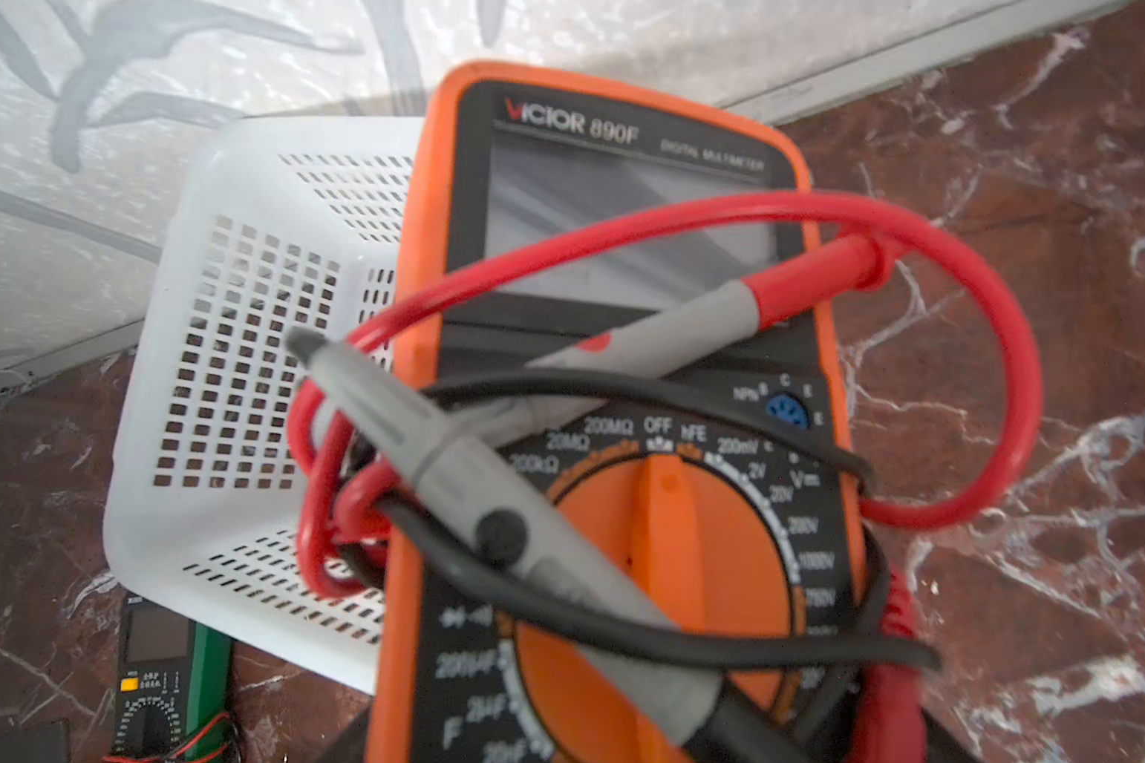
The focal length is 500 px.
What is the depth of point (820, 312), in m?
0.095
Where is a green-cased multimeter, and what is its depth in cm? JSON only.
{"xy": [174, 655], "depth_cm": 37.0}
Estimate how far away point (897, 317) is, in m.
0.295
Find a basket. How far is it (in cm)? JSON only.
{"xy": [283, 231], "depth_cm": 32.8}
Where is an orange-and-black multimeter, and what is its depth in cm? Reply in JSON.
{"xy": [511, 748], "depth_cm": 6.3}
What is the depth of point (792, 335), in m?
0.093
